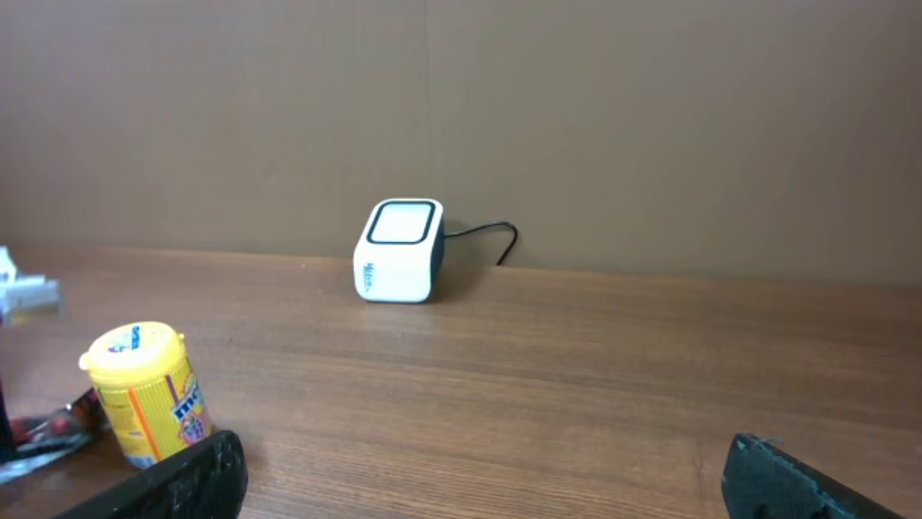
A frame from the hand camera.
(1) The tin can within 20 in of the fingers' ends? True or false?
Solution: true
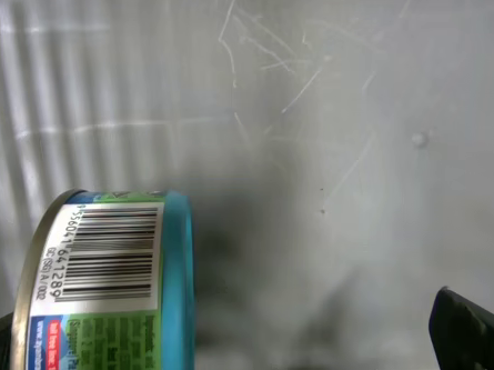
(2) The tin can within 3 in of the fingers' ends? True or false?
Solution: true
